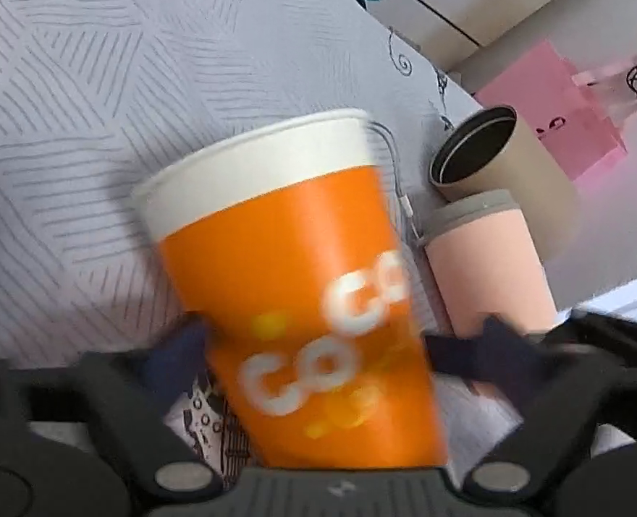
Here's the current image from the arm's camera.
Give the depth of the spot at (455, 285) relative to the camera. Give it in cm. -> The depth is 30cm.
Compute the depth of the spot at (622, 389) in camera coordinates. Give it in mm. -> The depth is 82mm.
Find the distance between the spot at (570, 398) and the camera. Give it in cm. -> 8cm or so.
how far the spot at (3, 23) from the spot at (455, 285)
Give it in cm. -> They're about 26cm apart.
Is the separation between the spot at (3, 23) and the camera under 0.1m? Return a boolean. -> false
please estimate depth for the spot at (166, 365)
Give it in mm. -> Roughly 121mm from the viewpoint.
